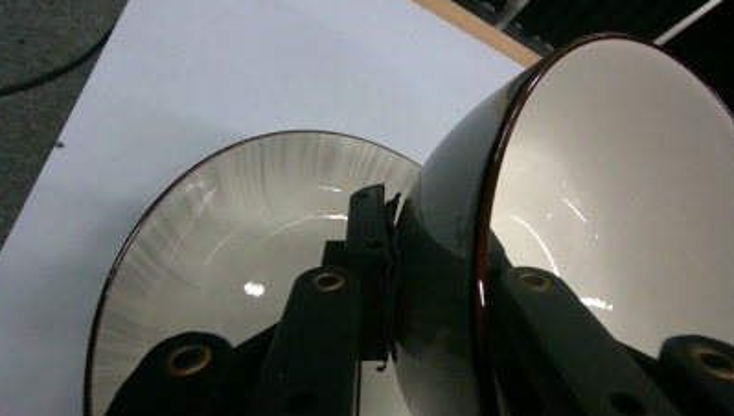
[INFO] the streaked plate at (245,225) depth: 16.2 cm
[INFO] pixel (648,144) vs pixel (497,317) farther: pixel (648,144)
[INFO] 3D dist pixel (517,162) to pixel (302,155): 9.3 cm
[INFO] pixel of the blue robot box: not in the image
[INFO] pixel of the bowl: (615,197)
